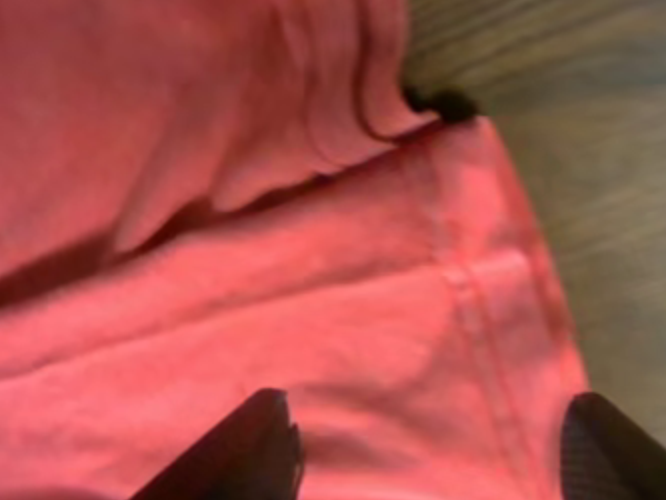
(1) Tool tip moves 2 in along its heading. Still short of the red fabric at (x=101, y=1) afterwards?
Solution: Yes
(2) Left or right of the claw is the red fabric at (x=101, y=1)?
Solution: Left
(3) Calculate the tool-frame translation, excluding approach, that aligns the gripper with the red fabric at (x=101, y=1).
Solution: 2.9 in left, 1.9 in up
